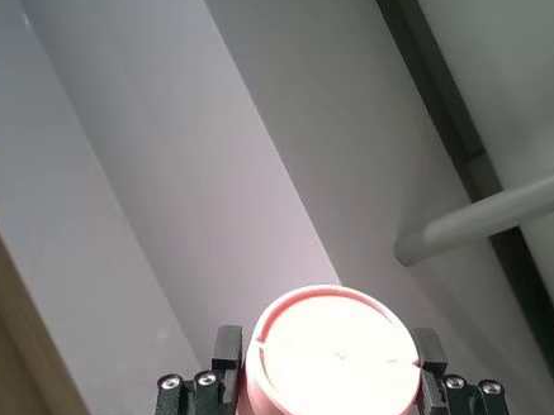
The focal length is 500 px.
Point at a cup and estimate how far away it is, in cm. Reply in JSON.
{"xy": [334, 373], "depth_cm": 15.0}
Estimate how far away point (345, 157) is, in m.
0.728
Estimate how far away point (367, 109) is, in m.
0.783
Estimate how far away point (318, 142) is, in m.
0.704
